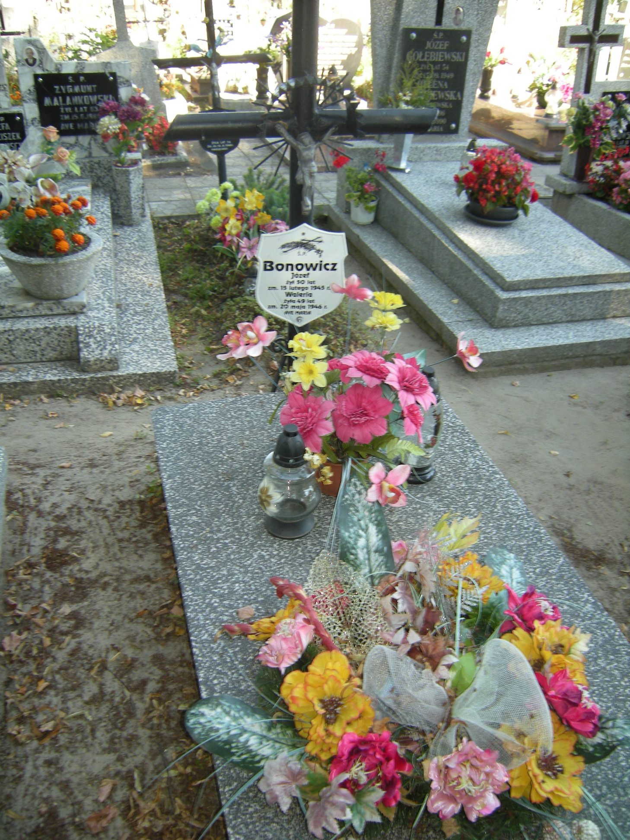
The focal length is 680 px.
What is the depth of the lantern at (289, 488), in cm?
155.6
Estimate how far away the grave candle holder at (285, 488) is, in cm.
155.6
